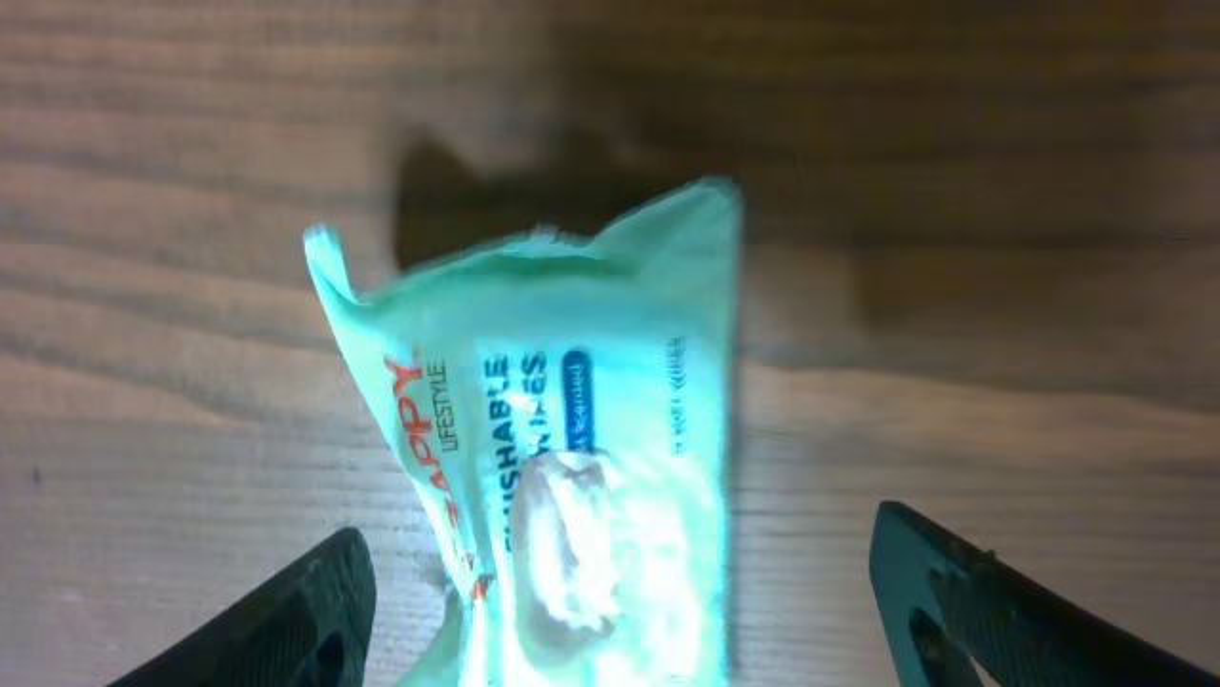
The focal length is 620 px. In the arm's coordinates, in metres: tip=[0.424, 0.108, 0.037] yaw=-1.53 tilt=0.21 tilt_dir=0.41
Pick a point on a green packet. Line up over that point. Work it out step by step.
Green packet: at (540, 352)
Spot straight below the gripper: (613, 496)
Offset right in the image ≈ -0.013 m
Offset up in the image ≈ 0.029 m
Image right, in the arm's axes = (cos(yaw), sin(yaw)) = (cos(-1.53), sin(-1.53)) = (0.041, -0.999)
Image up, in the arm's axes = (-sin(yaw), cos(yaw)) = (0.999, 0.041)
Move = offset right × image right + offset up × image up = -0.013 × (0.041, -0.999) + 0.029 × (0.999, 0.041) = (0.028, 0.014) m
Goal = tip + move = (0.424, 0.108) + (0.028, 0.014) = (0.452, 0.122) m
Length of the move = √(0.028² + 0.014²) = 0.031 m
Lined up to begin with (within 0.02 m)? 0.031 ≥ 0.02, so no
